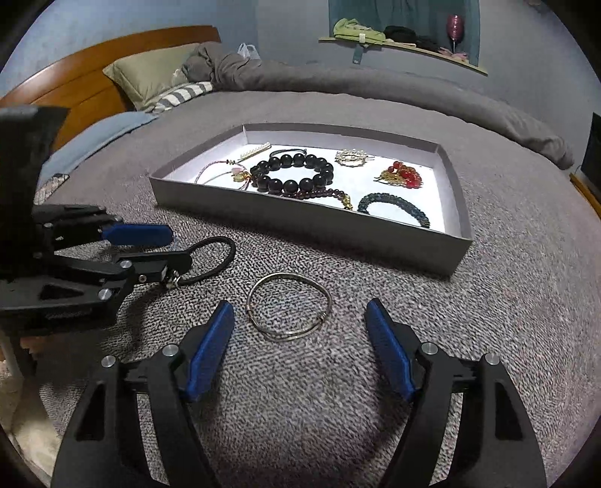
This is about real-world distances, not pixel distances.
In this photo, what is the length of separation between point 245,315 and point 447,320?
0.118m

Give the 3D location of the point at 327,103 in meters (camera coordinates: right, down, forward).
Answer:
(0.085, -0.402, 0.558)

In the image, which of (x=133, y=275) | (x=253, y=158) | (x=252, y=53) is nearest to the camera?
(x=133, y=275)

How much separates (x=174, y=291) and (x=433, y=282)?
0.172m

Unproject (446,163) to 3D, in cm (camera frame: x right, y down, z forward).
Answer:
(16.2, -9.0, 20.3)

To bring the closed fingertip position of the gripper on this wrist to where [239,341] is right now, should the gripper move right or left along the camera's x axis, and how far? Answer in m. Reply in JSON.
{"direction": "left", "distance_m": 0.032}

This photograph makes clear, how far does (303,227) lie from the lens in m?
0.159

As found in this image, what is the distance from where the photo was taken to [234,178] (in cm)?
24.4

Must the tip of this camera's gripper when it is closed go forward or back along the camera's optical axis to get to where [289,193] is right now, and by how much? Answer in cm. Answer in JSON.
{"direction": "forward", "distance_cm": 8.5}

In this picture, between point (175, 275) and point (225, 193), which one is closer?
point (175, 275)

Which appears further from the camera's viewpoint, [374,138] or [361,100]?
[361,100]

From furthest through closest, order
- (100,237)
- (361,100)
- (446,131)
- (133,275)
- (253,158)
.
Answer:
(361,100), (446,131), (253,158), (100,237), (133,275)

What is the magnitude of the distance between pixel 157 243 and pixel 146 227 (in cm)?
1.7

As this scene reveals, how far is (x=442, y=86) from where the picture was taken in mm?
532

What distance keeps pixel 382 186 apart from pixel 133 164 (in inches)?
17.46

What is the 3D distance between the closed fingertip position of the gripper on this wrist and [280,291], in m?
0.016

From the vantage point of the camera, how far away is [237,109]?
0.567 metres

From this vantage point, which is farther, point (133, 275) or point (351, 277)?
point (351, 277)

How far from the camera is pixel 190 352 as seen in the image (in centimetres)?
7.0

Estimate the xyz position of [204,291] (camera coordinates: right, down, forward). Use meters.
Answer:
(-0.059, 0.029, 0.138)

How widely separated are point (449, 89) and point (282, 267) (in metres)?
0.845

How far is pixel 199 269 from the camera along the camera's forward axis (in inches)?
5.95

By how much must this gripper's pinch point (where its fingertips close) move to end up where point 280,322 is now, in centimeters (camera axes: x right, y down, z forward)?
(-1.0, 0.4, -0.9)

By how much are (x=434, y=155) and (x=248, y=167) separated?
238 millimetres

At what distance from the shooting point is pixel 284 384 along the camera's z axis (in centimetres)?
9.6

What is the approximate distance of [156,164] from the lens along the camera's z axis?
32.8cm

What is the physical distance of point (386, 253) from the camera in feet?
0.474
